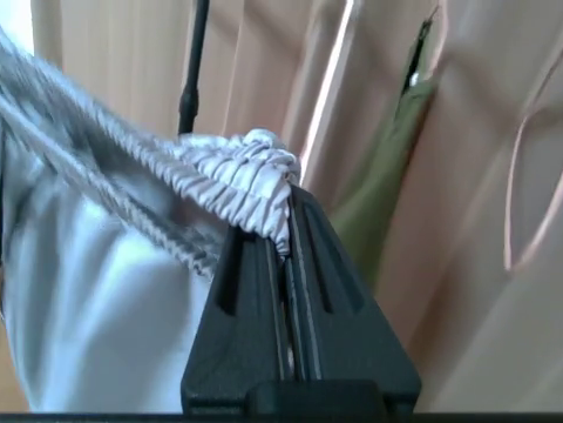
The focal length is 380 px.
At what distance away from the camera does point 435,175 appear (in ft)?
1.92

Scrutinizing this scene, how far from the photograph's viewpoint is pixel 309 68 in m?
0.63

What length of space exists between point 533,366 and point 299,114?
51.7cm

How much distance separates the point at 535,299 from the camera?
1.824 feet

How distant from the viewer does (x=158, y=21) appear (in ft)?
2.65

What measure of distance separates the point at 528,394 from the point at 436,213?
0.972 feet

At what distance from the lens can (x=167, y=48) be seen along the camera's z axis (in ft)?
2.72

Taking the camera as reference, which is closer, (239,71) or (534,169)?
(534,169)

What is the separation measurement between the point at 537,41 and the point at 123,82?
0.83m

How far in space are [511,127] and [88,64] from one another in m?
0.99

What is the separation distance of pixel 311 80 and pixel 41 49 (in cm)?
98.6

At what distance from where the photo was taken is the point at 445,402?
68.6 cm

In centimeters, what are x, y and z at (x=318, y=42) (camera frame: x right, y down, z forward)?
(5.9, -27.0, 61.9)

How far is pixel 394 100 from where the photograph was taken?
57.8cm

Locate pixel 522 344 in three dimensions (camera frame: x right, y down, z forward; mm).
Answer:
(348, 193, 581)

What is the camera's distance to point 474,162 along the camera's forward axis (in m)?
0.55

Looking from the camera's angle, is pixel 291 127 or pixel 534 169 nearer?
pixel 534 169

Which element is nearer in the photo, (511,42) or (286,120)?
(511,42)

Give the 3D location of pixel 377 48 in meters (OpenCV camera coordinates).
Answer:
(0.138, -0.237, 0.568)

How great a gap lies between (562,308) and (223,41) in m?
0.70

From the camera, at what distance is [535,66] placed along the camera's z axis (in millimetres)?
474
